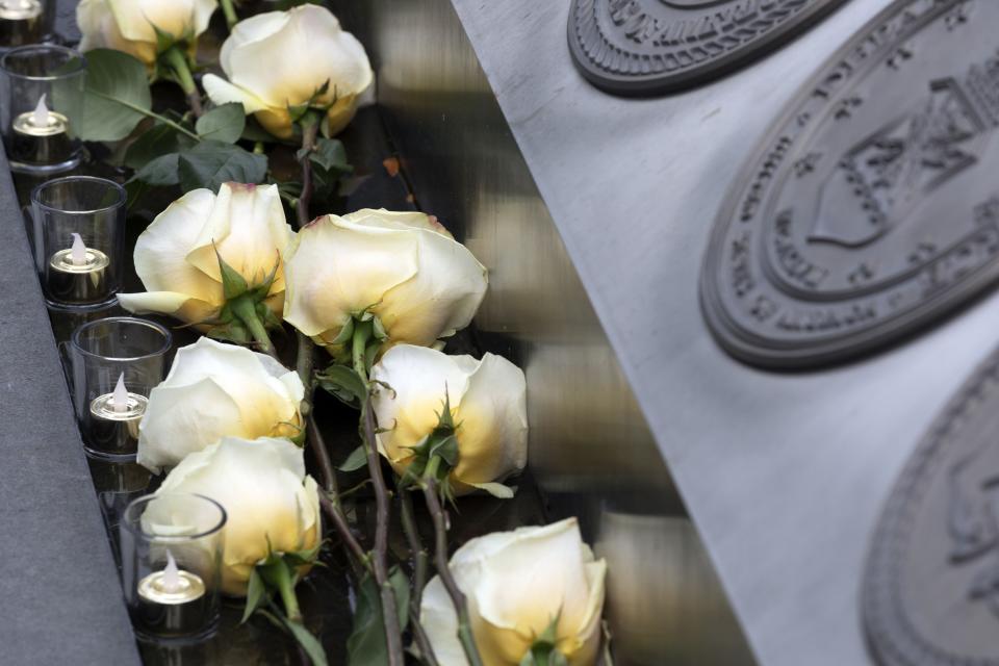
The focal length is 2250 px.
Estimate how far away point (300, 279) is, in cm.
104.9
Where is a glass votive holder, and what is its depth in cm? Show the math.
Location: (173, 565)
Opposite edges: (172, 493), (173, 638)
Span in the image = √((173 - 172)² + (638 - 493)²) = 145 px
Actual span ≈ 6.2 cm
Depth = focal length × actual span / span in the image = 2250 × 6.2 / 145 = 96.2 cm
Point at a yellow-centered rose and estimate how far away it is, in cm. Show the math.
Location: (382, 278)
Opposite edges: (286, 272), (486, 282)
Span in the image = √((486 - 286)² + (282 - 272)²) = 200 px
Actual span ≈ 9.4 cm
Depth = focal length × actual span / span in the image = 2250 × 9.4 / 200 = 105.8 cm
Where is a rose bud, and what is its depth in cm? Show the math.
Location: (215, 260)
Opposite edges: (130, 310), (284, 216)
Span in the image = √((284 - 130)² + (310 - 216)²) = 180 px
Actual span ≈ 8.8 cm
Depth = focal length × actual span / span in the image = 2250 × 8.8 / 180 = 110.0 cm
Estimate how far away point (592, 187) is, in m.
1.045
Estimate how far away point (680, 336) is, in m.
0.948
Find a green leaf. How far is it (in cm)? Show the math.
Location: (112, 96)
Opposite edges: (103, 141), (121, 52)
Span in the image = √((121 - 103)² + (141 - 52)²) = 91 px
Actual span ≈ 5.2 cm
Depth = focal length × actual span / span in the image = 2250 × 5.2 / 91 = 128.6 cm
